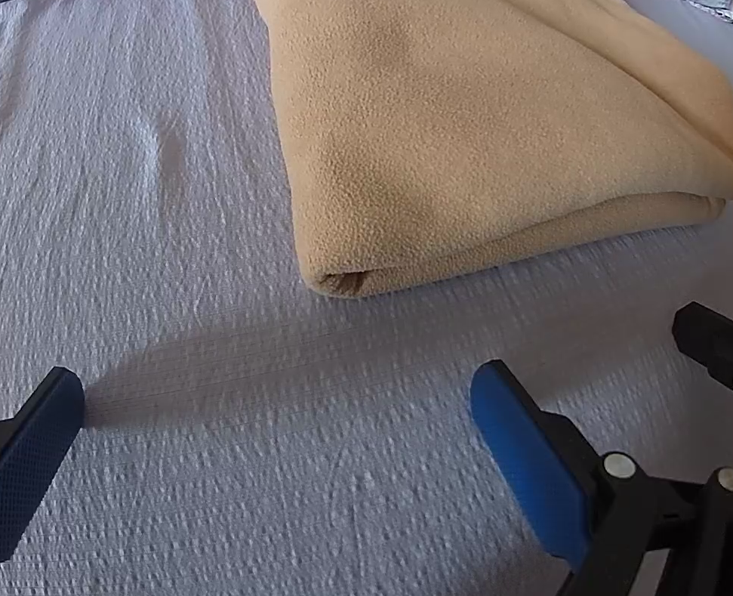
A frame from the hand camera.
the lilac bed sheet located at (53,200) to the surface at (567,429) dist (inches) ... 6.6
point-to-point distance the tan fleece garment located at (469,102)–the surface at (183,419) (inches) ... 4.5
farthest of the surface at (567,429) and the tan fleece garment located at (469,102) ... tan fleece garment located at (469,102)
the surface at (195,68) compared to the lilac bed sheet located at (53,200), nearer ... lilac bed sheet located at (53,200)
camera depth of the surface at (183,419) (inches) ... 4.4
